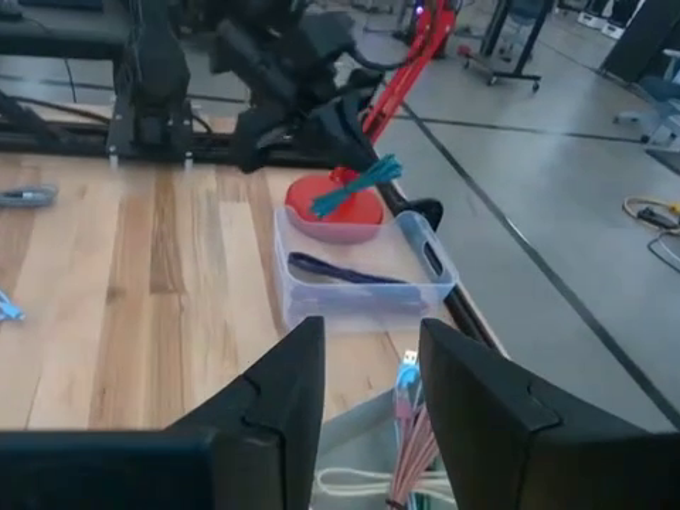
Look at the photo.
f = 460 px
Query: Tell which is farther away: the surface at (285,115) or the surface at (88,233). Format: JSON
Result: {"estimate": "surface at (88,233)"}
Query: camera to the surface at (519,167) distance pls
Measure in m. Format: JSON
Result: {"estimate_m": 3.212}
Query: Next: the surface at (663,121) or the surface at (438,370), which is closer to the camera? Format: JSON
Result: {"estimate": "surface at (438,370)"}
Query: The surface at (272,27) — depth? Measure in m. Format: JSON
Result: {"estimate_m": 0.417}
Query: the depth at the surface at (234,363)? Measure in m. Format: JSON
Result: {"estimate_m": 0.446}
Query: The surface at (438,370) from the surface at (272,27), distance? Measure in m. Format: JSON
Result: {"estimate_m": 0.407}
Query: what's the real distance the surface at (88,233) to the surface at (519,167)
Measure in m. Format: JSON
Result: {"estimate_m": 3.140}
